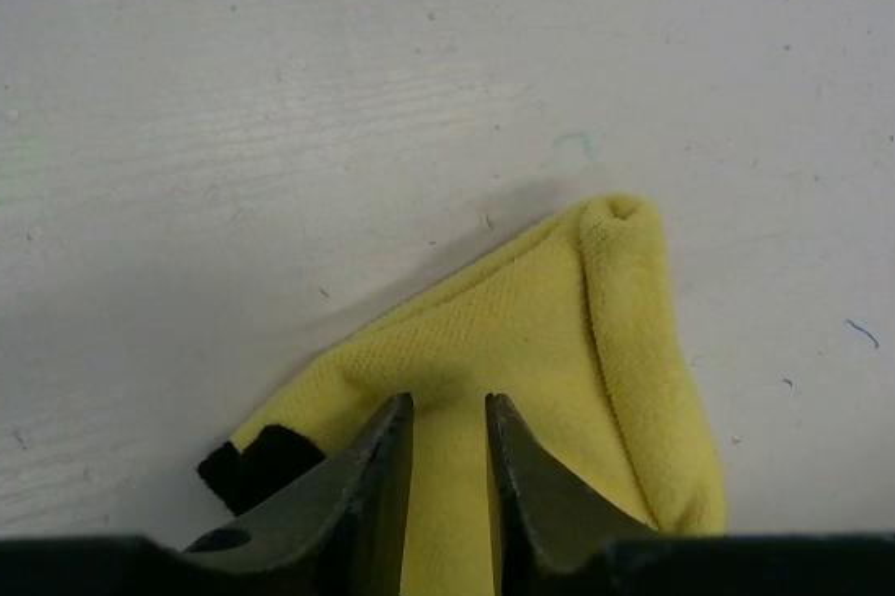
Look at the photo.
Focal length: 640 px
For the fingers to line up with the black reverse at pixel (255, 464), the hand should shift 5 cm left.
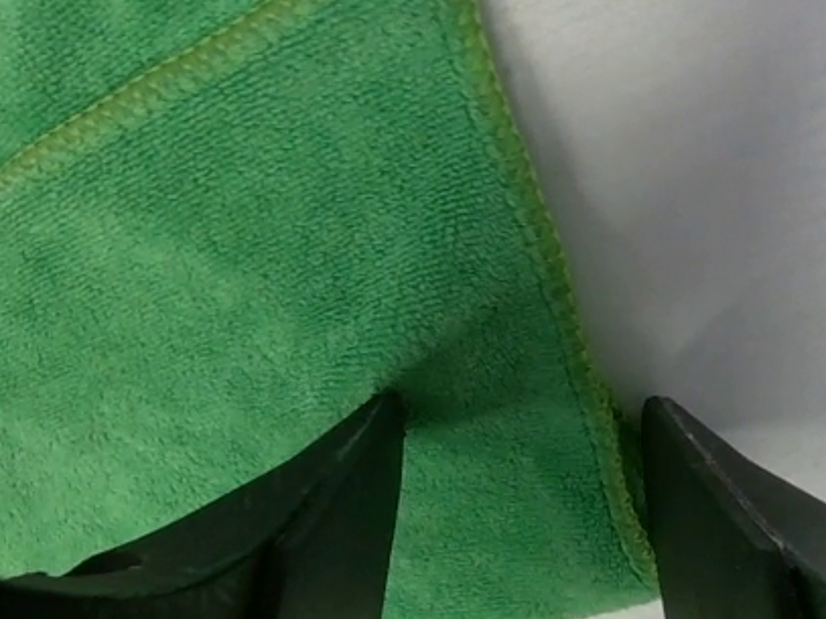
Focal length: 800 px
For the fingers to line up with the towel at pixel (230, 287), the hand should shift 5 cm left.
